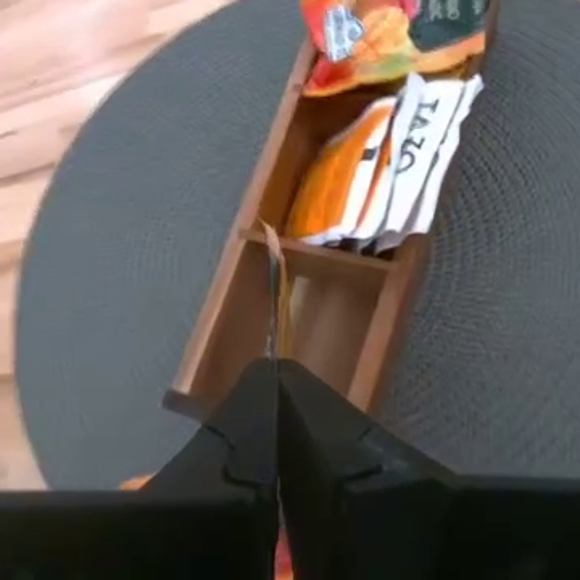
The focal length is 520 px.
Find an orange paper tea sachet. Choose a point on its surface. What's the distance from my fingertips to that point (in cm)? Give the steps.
Where the fingertips would meet: at (274, 382), depth ≈ 10.9 cm
Orange paper tea sachet: at (382, 39), depth ≈ 22.4 cm
Forward = object depth - fingertip depth = 22.4 - 10.9 = 11.5 cm
Right of the fingertips ≈ 5.8 cm
Down from the fingertips ≈ -12.8 cm
Straight-line distance = sqrt(forward^2 + right^2 + down^2) = sqrt(11.5^2 + 5.8^2 + (-12.8)^2) = 18.2 cm
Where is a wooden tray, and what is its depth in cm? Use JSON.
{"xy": [353, 295], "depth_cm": 24.9}
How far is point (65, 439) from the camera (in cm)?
29.2
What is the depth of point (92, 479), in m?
0.279
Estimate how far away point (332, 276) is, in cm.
25.1
